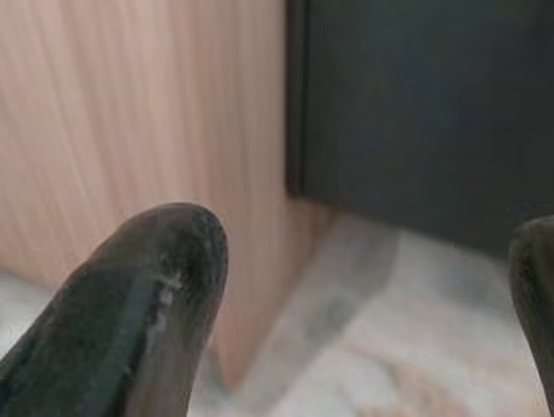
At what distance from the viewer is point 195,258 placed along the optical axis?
87 millimetres

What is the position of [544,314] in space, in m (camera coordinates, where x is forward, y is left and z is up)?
(0.087, -0.037, -0.014)

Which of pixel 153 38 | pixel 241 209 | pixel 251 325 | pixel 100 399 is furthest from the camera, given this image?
pixel 251 325

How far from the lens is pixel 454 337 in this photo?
930 millimetres

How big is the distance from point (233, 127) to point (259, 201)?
0.455ft

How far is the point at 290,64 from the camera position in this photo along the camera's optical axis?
700mm

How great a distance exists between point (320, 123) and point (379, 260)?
14.42 inches

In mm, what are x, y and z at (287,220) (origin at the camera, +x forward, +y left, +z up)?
(863, -16, -15)

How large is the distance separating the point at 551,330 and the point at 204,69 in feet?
1.649

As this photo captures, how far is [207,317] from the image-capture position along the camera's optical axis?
95 millimetres

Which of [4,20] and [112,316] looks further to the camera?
[4,20]

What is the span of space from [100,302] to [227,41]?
53.2cm

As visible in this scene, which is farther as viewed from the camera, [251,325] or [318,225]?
[318,225]

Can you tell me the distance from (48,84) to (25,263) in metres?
0.332

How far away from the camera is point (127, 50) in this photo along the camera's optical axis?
559 millimetres

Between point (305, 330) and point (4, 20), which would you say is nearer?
point (4, 20)

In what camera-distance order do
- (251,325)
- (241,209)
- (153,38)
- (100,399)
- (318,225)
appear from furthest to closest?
(318,225) → (251,325) → (241,209) → (153,38) → (100,399)

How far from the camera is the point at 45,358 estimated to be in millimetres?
63

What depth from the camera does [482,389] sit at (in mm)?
867

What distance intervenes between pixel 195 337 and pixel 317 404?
810 millimetres

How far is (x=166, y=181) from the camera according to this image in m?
0.649

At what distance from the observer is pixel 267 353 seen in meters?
0.917

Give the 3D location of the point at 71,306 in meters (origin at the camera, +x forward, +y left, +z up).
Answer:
(0.069, 0.021, -0.010)
